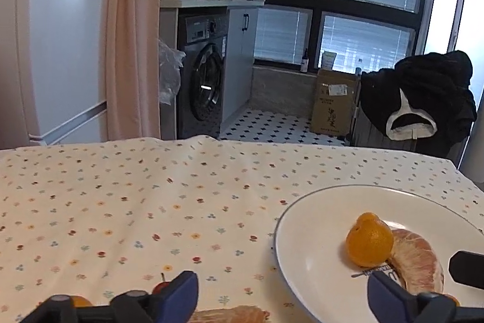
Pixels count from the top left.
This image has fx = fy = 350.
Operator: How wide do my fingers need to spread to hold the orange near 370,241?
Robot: Close to 4.0 cm.
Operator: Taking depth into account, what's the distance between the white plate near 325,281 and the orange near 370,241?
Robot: The distance is about 4.9 cm.
